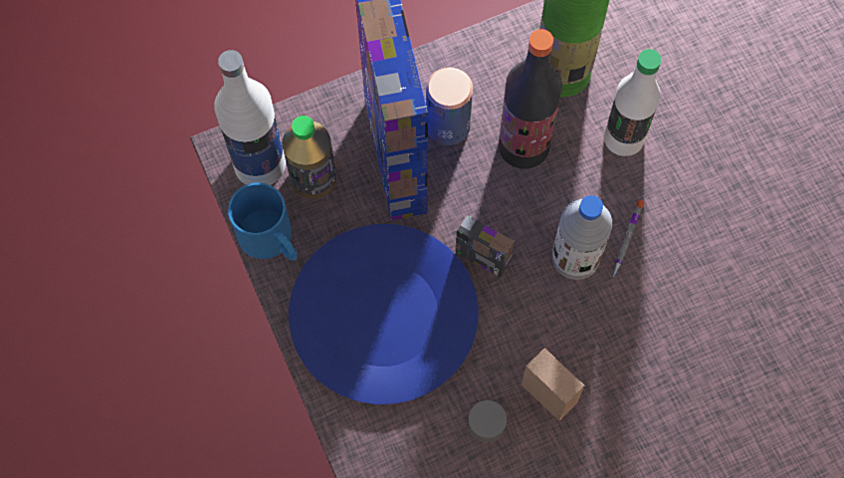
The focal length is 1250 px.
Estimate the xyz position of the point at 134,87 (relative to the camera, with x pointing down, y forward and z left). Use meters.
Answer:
(-0.320, 2.646, 0.606)

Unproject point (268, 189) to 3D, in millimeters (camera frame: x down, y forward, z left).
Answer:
(-69, 1744, 214)

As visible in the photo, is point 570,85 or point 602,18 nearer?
point 602,18

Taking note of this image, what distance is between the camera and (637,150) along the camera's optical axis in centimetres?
184.5

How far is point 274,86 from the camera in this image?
8.681ft

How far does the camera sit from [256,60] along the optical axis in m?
2.669

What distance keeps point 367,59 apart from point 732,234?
59.5cm

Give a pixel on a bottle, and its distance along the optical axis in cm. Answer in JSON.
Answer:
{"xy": [530, 106], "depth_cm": 166.6}

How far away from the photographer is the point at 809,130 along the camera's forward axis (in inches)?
73.39

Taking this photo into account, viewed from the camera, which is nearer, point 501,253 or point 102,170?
point 501,253

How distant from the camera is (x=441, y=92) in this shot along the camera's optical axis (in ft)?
5.749

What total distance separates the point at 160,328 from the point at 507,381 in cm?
95.8

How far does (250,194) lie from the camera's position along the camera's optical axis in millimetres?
1759

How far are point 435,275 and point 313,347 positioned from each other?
200 millimetres

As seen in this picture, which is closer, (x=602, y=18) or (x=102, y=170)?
(x=602, y=18)

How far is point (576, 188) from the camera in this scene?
6.004 ft

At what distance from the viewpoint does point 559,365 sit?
1635 millimetres

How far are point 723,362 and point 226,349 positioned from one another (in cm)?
105.9
